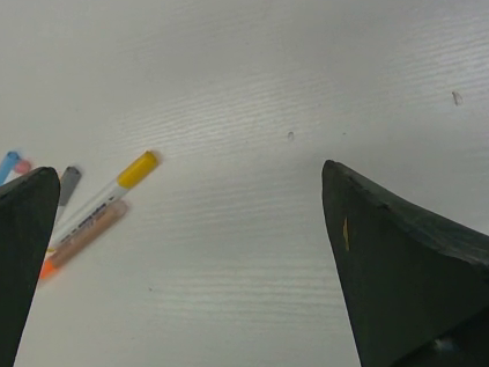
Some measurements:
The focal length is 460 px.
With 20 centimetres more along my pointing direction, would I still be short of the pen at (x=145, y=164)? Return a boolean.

False

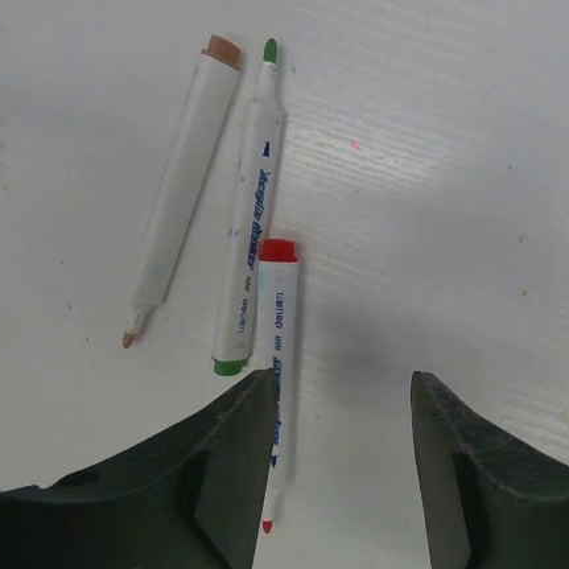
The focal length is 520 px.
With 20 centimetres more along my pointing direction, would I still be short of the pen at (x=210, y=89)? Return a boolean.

False

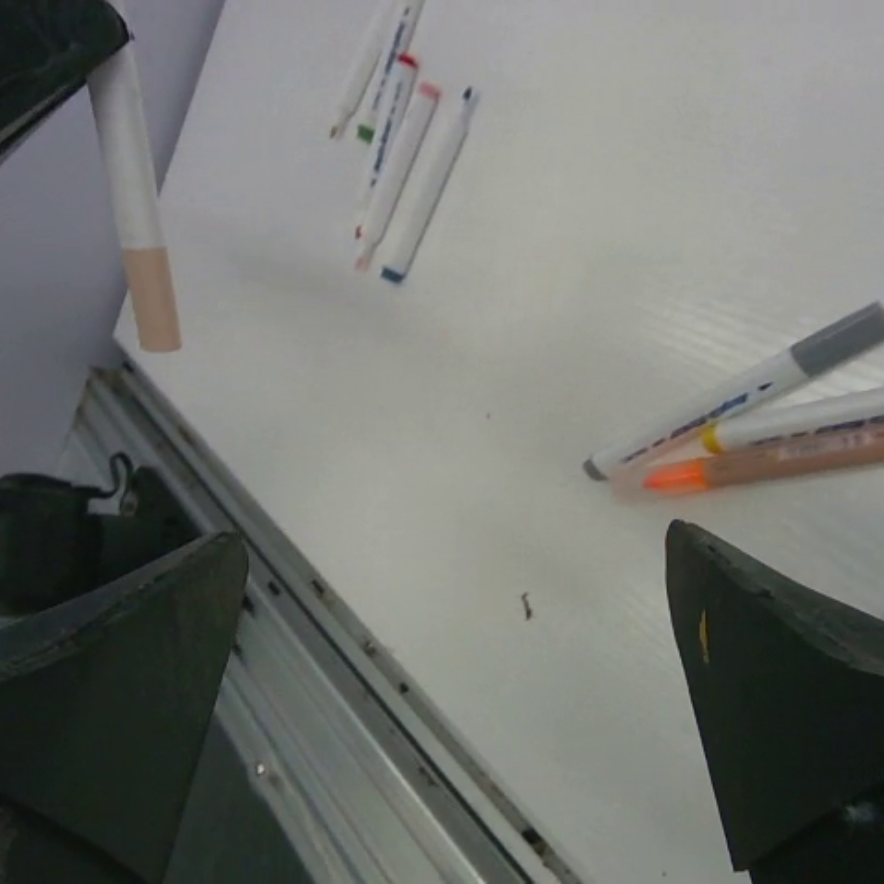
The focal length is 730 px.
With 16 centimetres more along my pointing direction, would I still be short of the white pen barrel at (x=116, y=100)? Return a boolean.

False

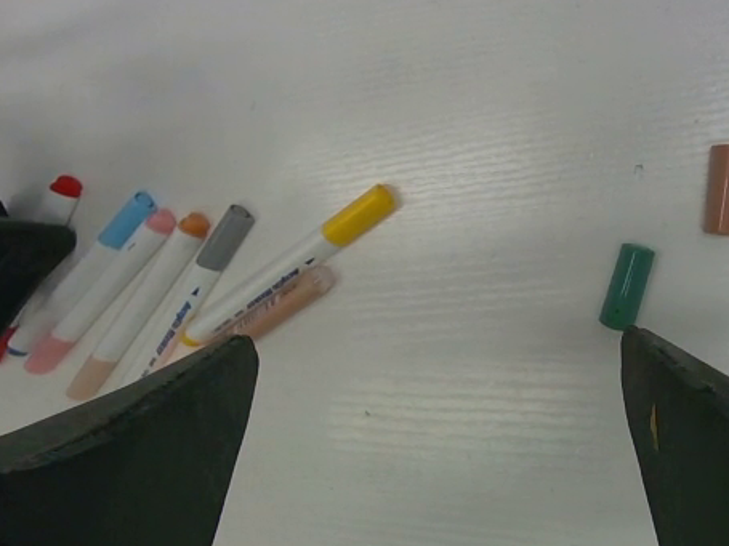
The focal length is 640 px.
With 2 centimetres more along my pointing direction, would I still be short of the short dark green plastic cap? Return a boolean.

True

